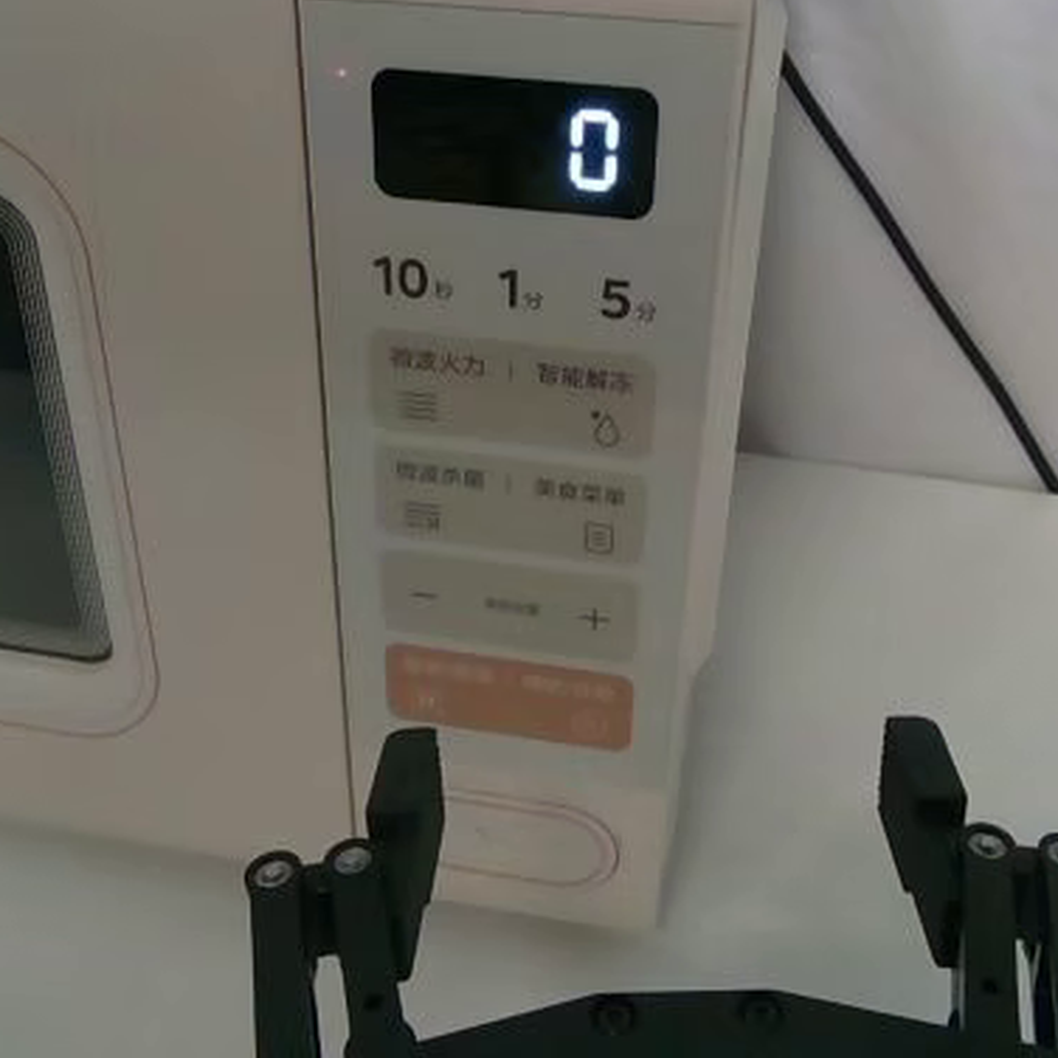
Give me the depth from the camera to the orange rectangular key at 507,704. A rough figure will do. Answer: approximately 27 centimetres
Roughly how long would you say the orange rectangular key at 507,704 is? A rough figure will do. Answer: approximately 6 centimetres
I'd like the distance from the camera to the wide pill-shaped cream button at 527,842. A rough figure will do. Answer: approximately 29 centimetres
